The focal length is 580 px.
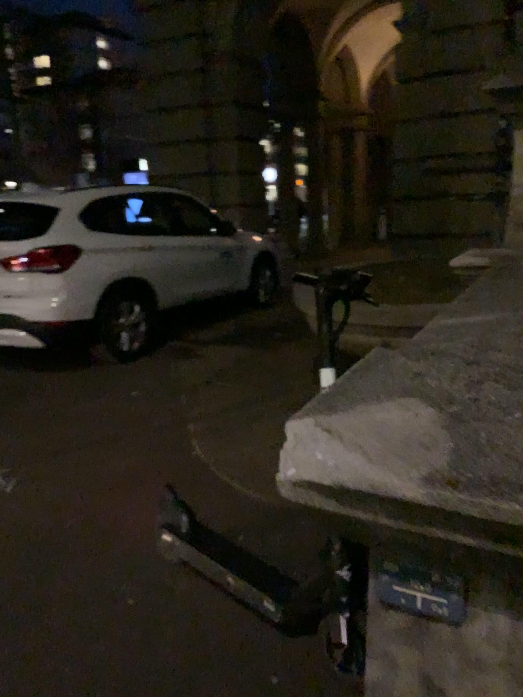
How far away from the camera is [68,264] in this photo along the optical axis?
4.60 meters

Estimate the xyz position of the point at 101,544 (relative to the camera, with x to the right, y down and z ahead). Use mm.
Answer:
(-649, 829, 2377)

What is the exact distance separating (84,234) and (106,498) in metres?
2.78

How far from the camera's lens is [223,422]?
3.63 metres

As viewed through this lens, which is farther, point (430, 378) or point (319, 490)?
point (430, 378)

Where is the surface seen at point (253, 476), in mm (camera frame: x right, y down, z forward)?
(-35, 679, 2924)

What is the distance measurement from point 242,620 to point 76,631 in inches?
21.4

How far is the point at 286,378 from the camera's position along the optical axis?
4.38 m

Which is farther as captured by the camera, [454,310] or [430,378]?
[454,310]

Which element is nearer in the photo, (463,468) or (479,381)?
(463,468)

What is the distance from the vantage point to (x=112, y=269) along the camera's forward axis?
196 inches

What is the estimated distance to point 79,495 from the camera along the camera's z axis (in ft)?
9.11

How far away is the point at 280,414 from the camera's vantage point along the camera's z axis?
369 cm

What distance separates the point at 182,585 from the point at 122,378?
2.67 metres

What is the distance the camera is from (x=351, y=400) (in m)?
0.85

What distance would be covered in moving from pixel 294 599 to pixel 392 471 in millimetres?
1312

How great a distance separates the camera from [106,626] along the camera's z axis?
1.93 meters

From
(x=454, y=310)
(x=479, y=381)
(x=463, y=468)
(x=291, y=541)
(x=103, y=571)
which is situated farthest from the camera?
(x=291, y=541)

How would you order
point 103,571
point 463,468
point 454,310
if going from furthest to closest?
point 103,571 → point 454,310 → point 463,468

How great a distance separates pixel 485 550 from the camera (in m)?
0.62

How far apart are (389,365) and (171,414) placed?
2.94m

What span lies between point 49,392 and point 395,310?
8.73 ft

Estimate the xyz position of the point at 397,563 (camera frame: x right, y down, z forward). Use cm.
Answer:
(17, 27, 71)
